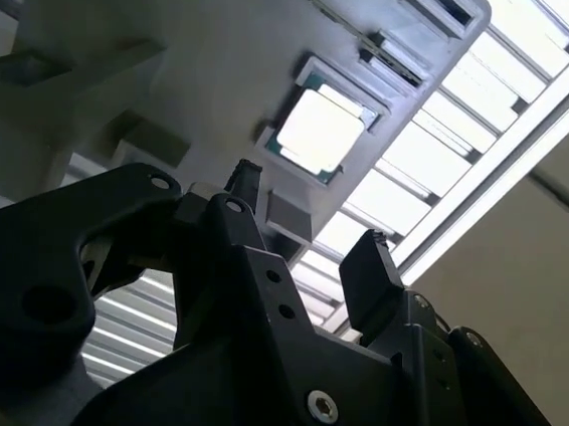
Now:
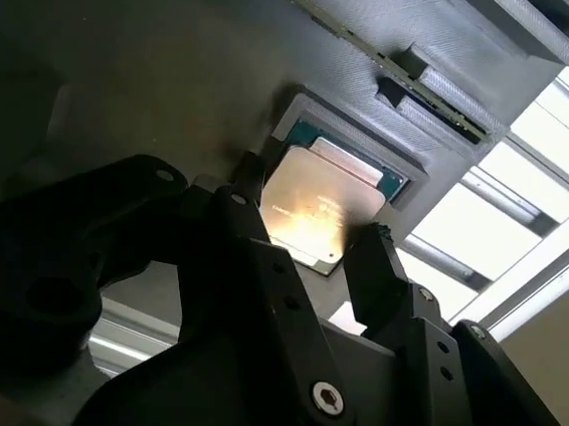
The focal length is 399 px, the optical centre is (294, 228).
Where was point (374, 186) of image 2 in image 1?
[357, 117]
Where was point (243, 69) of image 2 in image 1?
[278, 42]
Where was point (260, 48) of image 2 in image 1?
[289, 29]
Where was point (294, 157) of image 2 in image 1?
[307, 96]
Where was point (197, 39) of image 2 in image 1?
[251, 23]
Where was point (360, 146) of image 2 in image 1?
[348, 91]
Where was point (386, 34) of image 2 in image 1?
[364, 22]
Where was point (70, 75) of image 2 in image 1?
[172, 43]
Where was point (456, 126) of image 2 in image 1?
[404, 75]
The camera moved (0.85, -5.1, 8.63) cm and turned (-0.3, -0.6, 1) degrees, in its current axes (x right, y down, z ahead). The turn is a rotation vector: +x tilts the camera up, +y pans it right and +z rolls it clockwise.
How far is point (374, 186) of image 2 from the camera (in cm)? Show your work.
Same point in image 1: (357, 117)
Lens distortion: small
With the camera's turn undone = (357, 117) rotated by (0.3, 0.6, -1) degrees = (359, 113)
Parallax in y = 113 - 186 = -73 px
Pixels from centre = 113 - 228 = -115 px
Depth = (focal length * move down - pixels from centre * move ahead) / parallax = (399 * (-5.1) - (-115) * 8.63) / (-73) = (-2034.9 - (-992.45)) / (-73) = -1042.45 / (-73) = 14.3 cm
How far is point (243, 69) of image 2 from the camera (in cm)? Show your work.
Same point in image 1: (278, 42)
Lens distortion: small
With the camera's turn undone = (278, 42) rotated by (0.3, 0.6, -1) degrees = (279, 40)
Parallax in x = 279 - 243 = 36 px
Pixels from centre = 279 - 294 = -15 px
Depth = (focal length * move right - pixels from centre * move ahead) / parallax = (399 * 0.85 - (-15) * 8.63) / 36 = (339.15 - (-129.45)) / 36 = 468.6 / 36 = 13.0 cm
